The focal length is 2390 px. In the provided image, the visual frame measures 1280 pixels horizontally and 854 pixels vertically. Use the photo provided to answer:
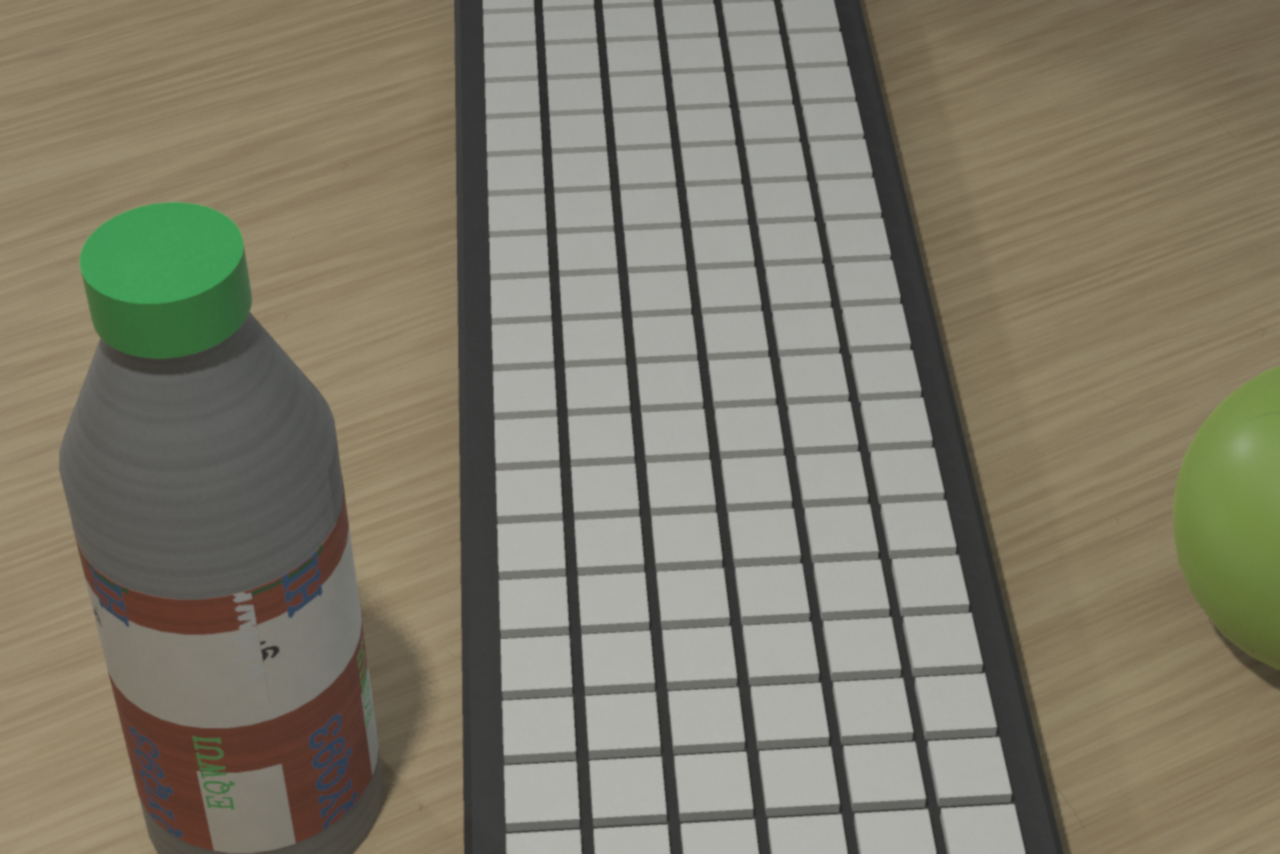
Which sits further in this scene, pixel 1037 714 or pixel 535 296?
pixel 535 296

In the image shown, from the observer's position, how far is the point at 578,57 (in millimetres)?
738

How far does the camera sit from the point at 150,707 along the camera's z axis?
492 mm

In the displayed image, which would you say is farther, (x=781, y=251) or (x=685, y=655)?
(x=781, y=251)

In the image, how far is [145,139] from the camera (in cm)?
73.8

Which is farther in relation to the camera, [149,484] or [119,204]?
[119,204]

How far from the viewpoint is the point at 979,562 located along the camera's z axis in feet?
1.91

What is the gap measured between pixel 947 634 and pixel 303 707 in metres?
0.16

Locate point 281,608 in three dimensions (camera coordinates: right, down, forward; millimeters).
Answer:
(-71, 36, 474)

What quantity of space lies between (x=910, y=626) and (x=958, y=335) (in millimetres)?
128

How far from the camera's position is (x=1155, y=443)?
63.2 centimetres

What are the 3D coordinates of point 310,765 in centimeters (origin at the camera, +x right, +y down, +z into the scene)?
(-7.0, 7.2, 50.7)

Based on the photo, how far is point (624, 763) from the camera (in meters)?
0.53

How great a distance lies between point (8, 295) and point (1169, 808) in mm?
354

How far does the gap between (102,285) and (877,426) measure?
24.1 cm

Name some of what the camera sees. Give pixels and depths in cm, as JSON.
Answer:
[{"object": "keyboard", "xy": [713, 454], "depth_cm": 61.1}]

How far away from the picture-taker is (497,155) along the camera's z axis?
70.4 centimetres

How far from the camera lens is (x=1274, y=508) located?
53.0 cm
